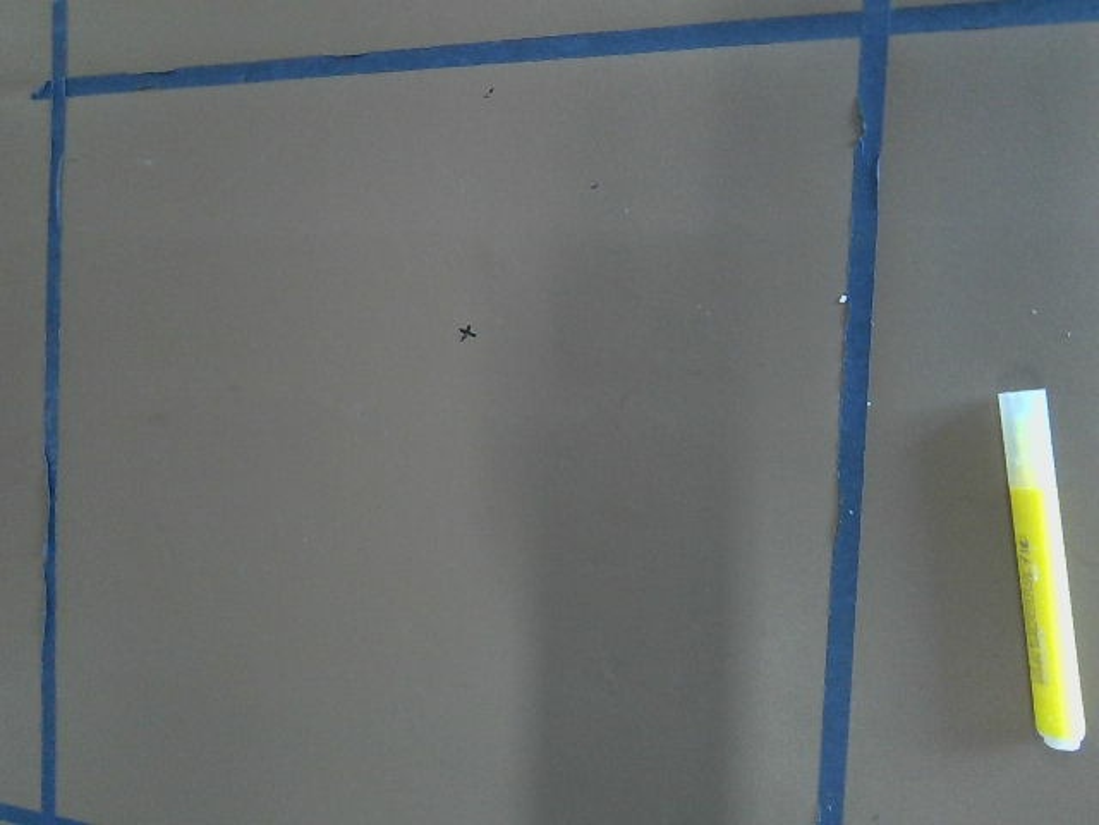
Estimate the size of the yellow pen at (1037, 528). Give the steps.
Physical size ~ 13.2 cm
Opposite edges: (1022, 392), (1062, 749)
Size in the image = sqrt((1062 - 1022)**2 + (749 - 392)**2) = 359 px
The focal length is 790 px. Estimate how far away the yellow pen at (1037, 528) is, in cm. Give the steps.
Depth = focal length * physical size / size in the image = 790 * 13.2 / 359 = 29.0 cm
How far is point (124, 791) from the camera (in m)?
0.418
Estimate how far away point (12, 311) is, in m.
0.430
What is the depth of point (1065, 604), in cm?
29.2
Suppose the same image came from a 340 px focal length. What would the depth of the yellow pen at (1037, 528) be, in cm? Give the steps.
Depth = focal length * physical size / size in the image = 340 * 13.2 / 359 = 12.5 cm
